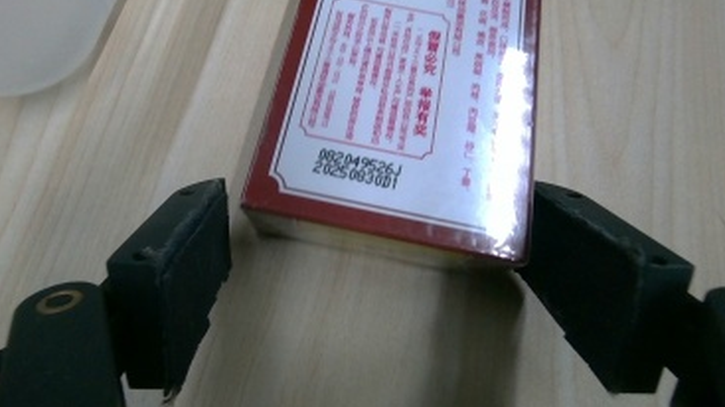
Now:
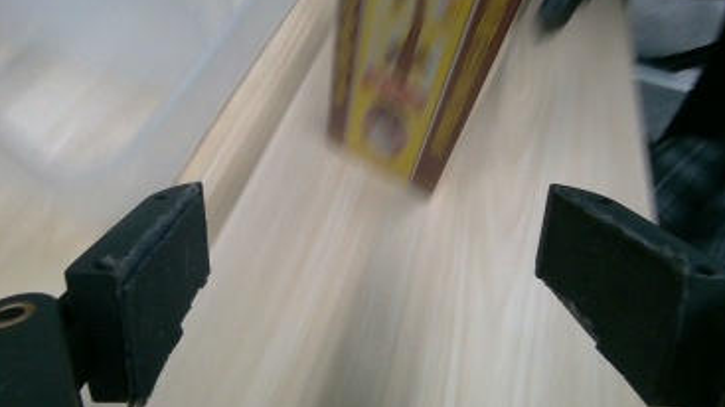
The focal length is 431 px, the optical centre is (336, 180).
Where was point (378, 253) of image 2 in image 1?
hidden
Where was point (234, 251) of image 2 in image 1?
[215, 125]
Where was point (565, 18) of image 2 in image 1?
moved
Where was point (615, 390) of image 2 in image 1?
out of view
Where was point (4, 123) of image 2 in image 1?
out of view
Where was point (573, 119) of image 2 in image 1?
out of view
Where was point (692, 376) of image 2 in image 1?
on the gripper
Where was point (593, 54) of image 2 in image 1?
out of view
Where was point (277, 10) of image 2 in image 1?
out of view
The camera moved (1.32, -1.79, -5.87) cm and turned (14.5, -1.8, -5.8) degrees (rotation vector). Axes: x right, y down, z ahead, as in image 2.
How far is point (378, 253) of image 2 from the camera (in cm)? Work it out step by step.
In image 1: hidden, so can't triangulate
Depth by eye: about 18.2 cm
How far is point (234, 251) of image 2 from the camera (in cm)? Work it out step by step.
In image 1: (215, 125)
Lens distortion: small
Without the rotation = (215, 125) rotated by (-14.5, 1.8, 5.8) degrees = (231, 223)
Parallax in y = 223 - 251 = -28 px
Pixels from centre = 223 - 180 = 43 px
Depth = (focal length * move down - pixels from centre * move ahead) / parallax = (431 * (-1.79) - 43 * (-5.87)) / (-28) = (-771.49 - (-252.41)) / (-28) = -519.08 / (-28) = 18.5 cm
